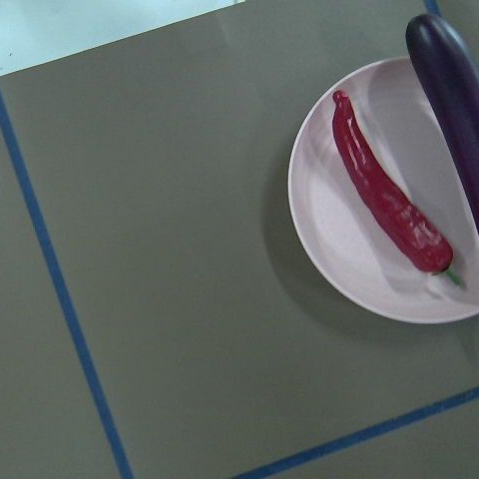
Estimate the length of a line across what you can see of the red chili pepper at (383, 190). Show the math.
Real span ≈ 16.2 cm
Endpoints: (333, 117), (439, 271)
Span in the image = sqrt((439 - 333)^2 + (271 - 117)^2) = 187 px
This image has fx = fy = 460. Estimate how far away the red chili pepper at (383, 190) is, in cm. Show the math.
Distance from the camera = focal length * real span / span in the image = 460 * 16.2 / 187 = 39.9 cm
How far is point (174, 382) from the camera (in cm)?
39.9
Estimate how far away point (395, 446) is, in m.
0.403
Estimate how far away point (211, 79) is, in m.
0.413
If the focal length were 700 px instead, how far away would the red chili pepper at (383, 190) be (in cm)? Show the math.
Distance from the camera = focal length * real span / span in the image = 700 * 16.2 / 187 = 60.6 cm
